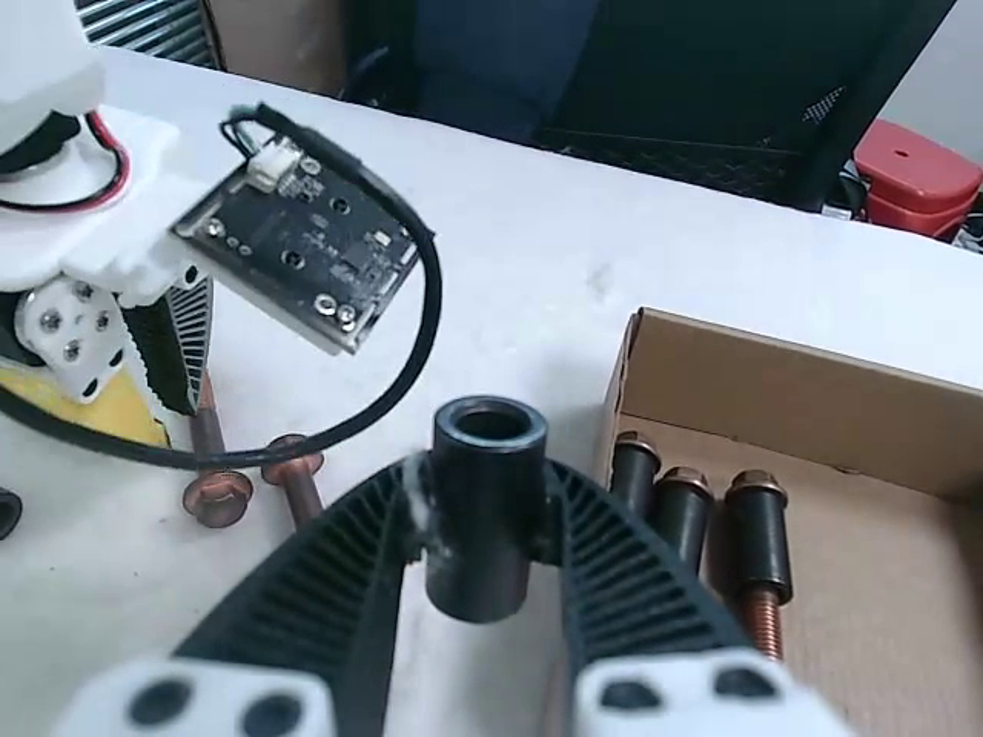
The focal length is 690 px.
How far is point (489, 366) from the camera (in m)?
0.276
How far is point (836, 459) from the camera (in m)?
0.255
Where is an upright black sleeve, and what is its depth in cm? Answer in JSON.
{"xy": [489, 453], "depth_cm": 11.1}
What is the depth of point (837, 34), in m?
0.479
